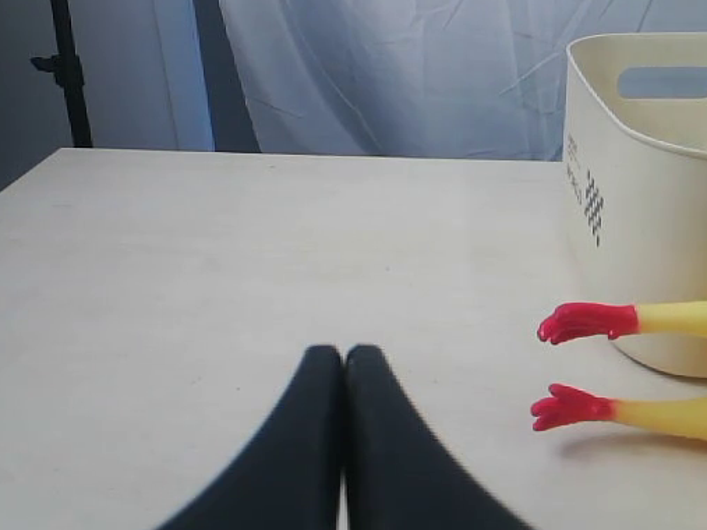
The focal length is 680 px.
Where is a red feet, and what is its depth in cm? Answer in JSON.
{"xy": [571, 405], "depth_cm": 34.4}
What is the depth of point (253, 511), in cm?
6.9
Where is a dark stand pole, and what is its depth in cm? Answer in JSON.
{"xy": [63, 66], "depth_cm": 80.5}
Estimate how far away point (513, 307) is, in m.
0.465
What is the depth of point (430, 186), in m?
0.635
